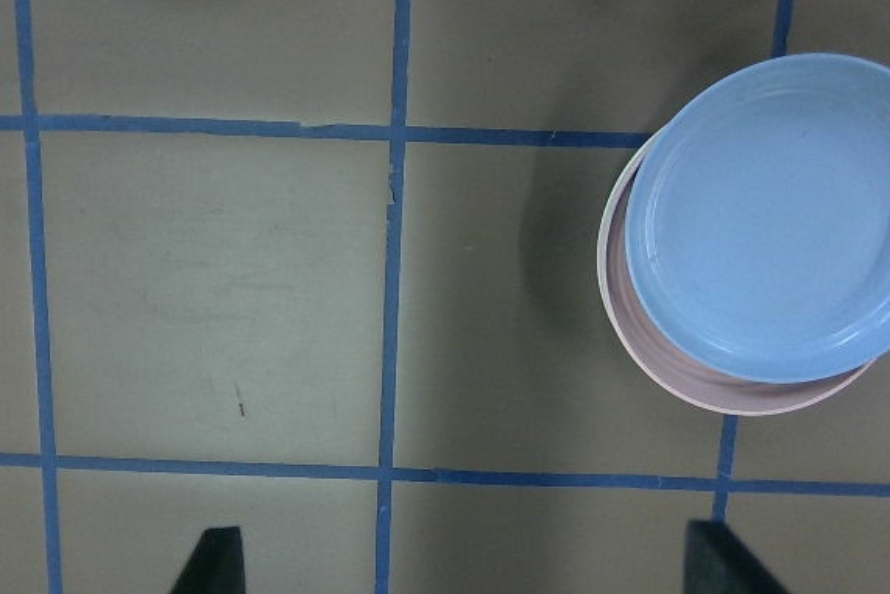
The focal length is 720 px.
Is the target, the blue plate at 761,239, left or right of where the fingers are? right
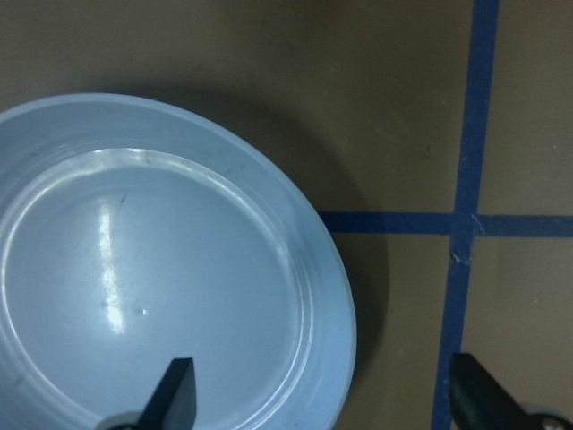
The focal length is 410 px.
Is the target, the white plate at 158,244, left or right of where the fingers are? left
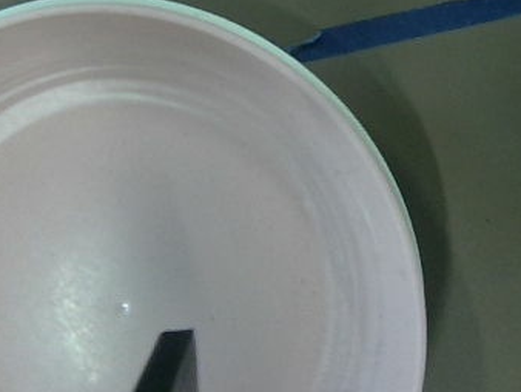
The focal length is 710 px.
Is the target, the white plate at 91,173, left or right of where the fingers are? left
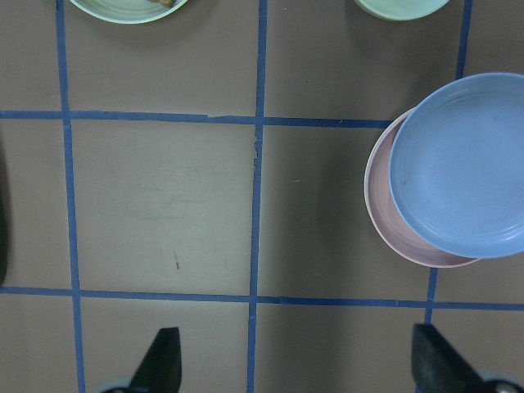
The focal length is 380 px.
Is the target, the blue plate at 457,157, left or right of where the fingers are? right
